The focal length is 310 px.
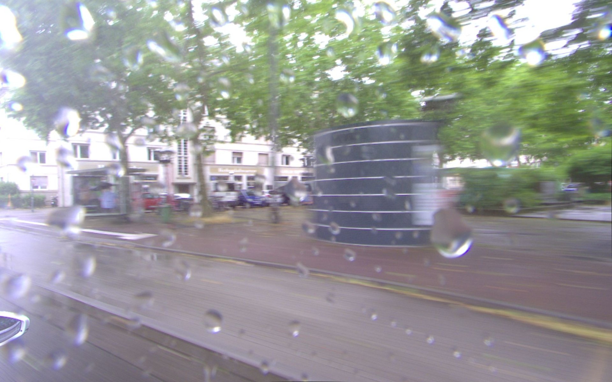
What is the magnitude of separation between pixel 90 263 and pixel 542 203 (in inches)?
637

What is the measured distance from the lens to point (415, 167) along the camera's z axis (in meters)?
6.79

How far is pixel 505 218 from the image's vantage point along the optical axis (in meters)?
12.6

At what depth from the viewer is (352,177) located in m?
7.15

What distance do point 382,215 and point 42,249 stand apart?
9.90 m

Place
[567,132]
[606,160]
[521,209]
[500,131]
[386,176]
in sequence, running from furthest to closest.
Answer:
[500,131], [606,160], [521,209], [567,132], [386,176]

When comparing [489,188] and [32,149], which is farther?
[32,149]

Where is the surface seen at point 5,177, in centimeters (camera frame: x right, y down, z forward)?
(-3721, -232, 3867)

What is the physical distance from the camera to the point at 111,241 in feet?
33.5

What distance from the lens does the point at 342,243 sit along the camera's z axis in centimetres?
731

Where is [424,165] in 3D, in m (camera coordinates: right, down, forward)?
(2.59, -0.66, 6.86)

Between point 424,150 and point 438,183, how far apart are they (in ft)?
2.90

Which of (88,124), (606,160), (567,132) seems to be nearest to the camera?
(567,132)

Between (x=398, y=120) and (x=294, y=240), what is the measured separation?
4126 mm

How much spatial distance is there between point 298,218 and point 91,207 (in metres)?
10.7

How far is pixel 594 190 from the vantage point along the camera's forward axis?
20195mm

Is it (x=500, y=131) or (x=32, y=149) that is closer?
(x=500, y=131)

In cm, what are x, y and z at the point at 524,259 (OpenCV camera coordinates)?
(406, 112, 583)

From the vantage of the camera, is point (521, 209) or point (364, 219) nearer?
point (364, 219)

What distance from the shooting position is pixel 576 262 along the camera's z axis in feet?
18.0

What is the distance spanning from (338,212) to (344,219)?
0.23m

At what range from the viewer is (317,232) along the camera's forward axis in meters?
8.04

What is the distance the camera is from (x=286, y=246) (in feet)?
26.5
